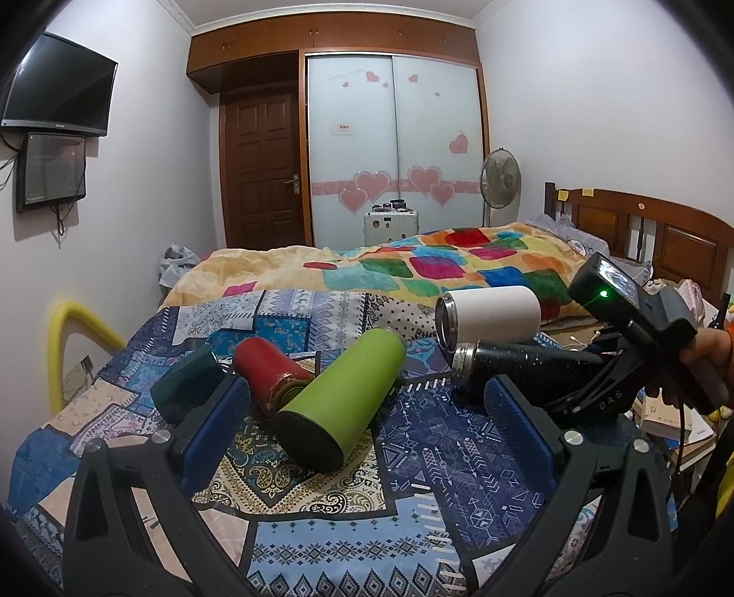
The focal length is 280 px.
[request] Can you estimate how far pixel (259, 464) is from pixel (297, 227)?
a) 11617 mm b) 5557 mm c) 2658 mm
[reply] c) 2658 mm
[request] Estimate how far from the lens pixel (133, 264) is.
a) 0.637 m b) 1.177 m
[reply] b) 1.177 m
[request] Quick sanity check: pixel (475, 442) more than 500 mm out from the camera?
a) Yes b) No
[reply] b) No
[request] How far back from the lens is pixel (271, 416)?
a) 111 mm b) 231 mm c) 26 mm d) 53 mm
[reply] b) 231 mm
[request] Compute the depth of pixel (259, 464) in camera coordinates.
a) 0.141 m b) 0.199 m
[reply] b) 0.199 m
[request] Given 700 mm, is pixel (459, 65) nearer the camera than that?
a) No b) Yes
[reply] a) No
